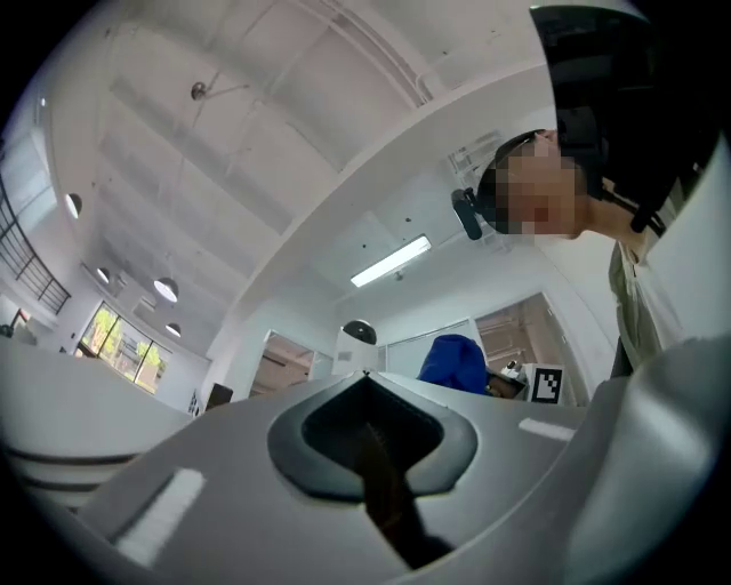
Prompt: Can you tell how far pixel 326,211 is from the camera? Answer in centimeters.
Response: It's about 92.5 centimeters away.

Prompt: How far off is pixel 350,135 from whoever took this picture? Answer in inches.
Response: 65.9 inches or so.

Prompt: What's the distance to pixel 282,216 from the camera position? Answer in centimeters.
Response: Looks like 253.3 centimeters.

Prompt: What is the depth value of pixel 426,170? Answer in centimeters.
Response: 192.4 centimeters.

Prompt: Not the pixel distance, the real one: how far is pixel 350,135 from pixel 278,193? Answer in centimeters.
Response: Around 134.4 centimeters.

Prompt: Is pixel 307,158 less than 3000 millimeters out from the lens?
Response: yes

